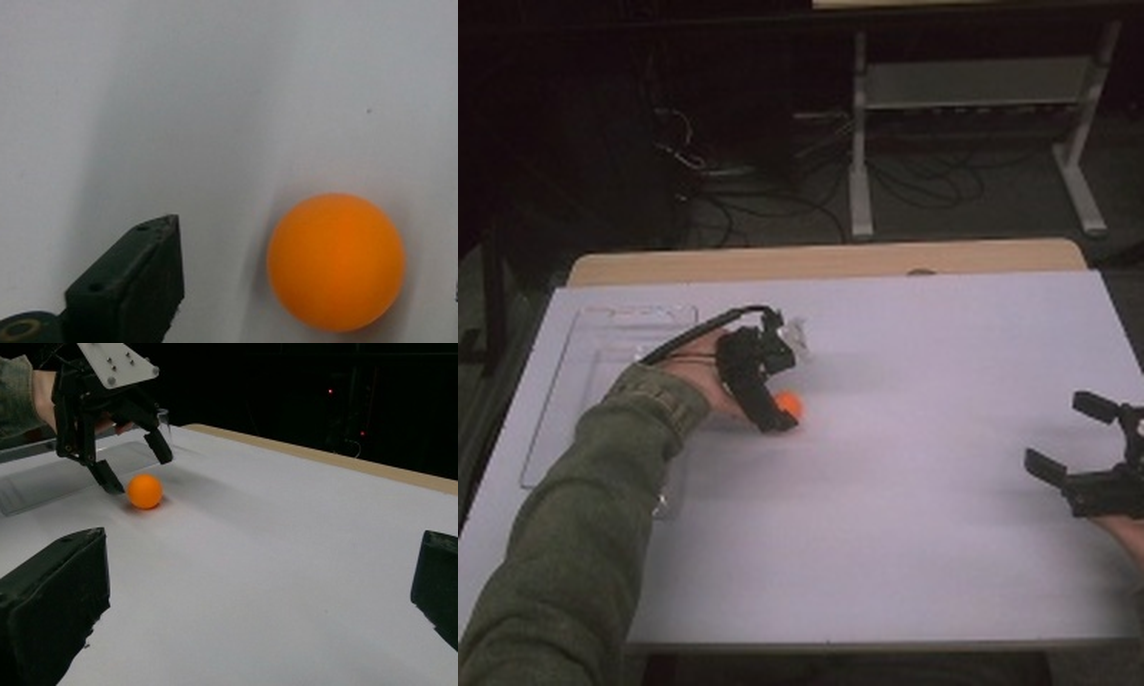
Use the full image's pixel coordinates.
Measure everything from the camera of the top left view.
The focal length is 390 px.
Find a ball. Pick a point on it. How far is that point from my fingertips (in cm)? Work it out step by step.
Where the fingertips would meet: at (321, 240), depth ≈ 11.4 cm
Ball: at (337, 263), depth ≈ 10.8 cm
Ahead = object depth − fingertip depth = 10.8 − 11.4 = -0.6 cm
Right of the fingertips ≈ 0.4 cm
Down from the fingertips ≈ 0.6 cm
Distance = √(ahead² + right² + down²) = √((-0.6)² + 0.4² + 0.6²) = 0.9 cm
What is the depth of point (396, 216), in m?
0.143
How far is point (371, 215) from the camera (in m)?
0.114
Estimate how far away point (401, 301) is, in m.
0.141
